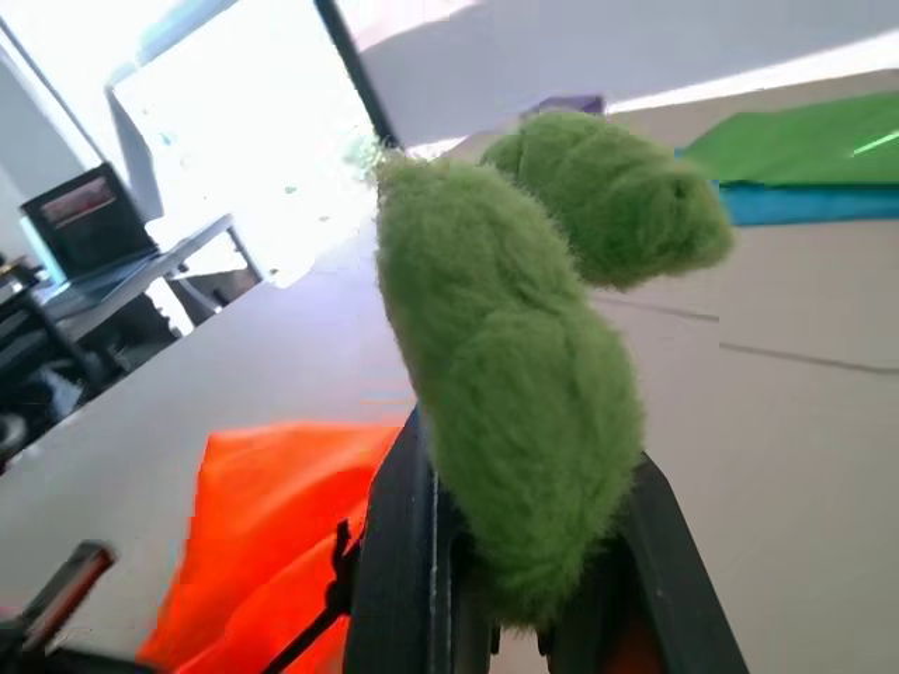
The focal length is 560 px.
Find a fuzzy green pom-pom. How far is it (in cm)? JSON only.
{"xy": [638, 214], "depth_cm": 6.9}
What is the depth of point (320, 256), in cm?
73.4
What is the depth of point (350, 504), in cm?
28.7
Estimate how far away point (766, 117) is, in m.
0.490
